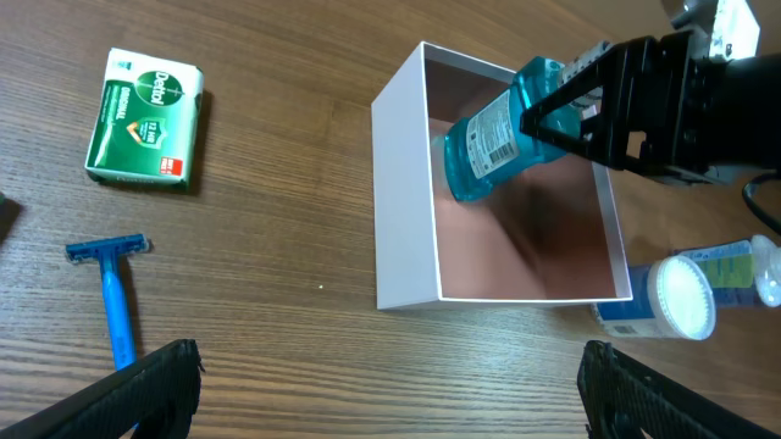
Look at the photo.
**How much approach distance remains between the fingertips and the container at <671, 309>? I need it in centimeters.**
22.0

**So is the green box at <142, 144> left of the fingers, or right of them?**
left

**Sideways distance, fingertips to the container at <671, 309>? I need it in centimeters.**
26.0 right

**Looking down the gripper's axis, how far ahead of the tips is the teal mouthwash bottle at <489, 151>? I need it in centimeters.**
24.9

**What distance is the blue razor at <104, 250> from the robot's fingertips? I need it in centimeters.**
22.4

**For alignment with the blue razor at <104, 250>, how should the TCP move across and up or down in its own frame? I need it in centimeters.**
17.3 left and 4.9 down

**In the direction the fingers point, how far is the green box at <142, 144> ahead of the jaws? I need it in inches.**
6.8

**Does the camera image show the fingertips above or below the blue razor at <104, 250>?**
below

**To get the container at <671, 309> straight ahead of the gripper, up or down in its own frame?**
down

